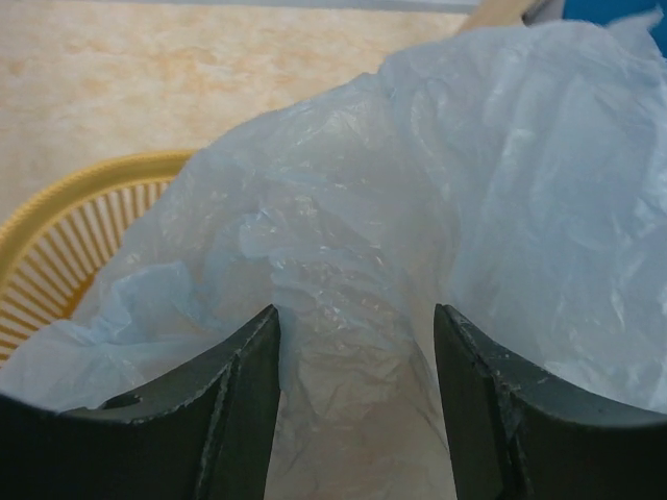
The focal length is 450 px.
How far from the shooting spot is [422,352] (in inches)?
5.57

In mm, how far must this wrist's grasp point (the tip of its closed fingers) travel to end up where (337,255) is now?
19

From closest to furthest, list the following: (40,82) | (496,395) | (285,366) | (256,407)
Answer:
1. (496,395)
2. (256,407)
3. (285,366)
4. (40,82)

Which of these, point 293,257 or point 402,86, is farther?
point 402,86

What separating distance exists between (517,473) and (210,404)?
0.05m

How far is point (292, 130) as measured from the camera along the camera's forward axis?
0.560 ft

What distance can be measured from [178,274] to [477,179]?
0.11m

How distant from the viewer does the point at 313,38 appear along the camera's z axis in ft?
2.15

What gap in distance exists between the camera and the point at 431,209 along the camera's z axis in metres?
0.15

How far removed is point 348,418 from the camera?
0.14 metres

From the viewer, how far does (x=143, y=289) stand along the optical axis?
0.501 feet

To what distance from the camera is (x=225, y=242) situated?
0.15 m

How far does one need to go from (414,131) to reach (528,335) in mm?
81

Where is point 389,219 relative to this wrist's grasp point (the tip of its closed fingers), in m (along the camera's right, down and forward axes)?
(0.011, -0.030, 0.006)

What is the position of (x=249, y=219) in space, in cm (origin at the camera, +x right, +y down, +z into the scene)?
(-2.9, -1.1, 15.6)

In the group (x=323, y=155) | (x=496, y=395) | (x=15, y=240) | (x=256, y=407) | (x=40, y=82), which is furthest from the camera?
(x=40, y=82)

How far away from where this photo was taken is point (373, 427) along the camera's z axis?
0.14m

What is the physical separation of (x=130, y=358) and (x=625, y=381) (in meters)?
0.15

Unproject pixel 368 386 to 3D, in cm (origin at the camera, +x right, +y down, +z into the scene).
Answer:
(1.1, 4.2, 13.8)

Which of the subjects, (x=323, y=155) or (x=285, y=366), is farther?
(x=323, y=155)

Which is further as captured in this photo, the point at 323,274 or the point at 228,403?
the point at 323,274

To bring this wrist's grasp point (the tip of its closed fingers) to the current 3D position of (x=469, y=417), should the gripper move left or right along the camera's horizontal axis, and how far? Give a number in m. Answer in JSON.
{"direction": "right", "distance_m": 0.021}

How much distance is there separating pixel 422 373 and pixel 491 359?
0.05 m

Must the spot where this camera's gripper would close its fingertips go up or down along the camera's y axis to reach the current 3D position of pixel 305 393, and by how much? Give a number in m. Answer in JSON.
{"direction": "down", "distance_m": 0.024}

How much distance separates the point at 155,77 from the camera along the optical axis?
0.55 m

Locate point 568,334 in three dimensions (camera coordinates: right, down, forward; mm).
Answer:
(70, 25, 130)

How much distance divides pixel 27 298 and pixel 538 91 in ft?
0.74
